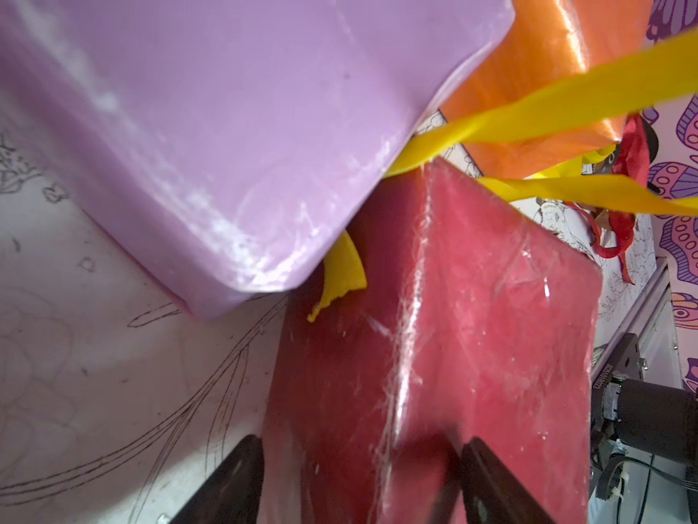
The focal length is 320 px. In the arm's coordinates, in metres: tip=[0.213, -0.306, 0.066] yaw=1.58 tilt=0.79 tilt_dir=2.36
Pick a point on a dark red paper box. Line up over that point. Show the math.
Dark red paper box: pixel (451, 354)
Spot straight below the gripper: (363, 454)
Error right in the picture ≈ 0.016 m
Error up in the picture ≈ 0.029 m
Picture right, in the arm's axes = (cos(yaw), sin(yaw)) = (cos(1.58), sin(1.58)) = (-0.009, 1.000)
Picture up, in the arm's axes = (-sin(yaw), cos(yaw)) = (-1.000, -0.009)
Move = error right × picture right + error up × picture up = 0.016 × (-0.009, 1.000) + 0.029 × (-1.000, -0.009) = (-0.029, 0.016) m
Target = tip + move = (0.213, -0.306) + (-0.029, 0.016) = (0.184, -0.290) m
Length of the move = √((-0.029)² + 0.016²) = 0.033 m
Lined up before the move (within 0.02 m)? 0.033 ≥ 0.02, so no
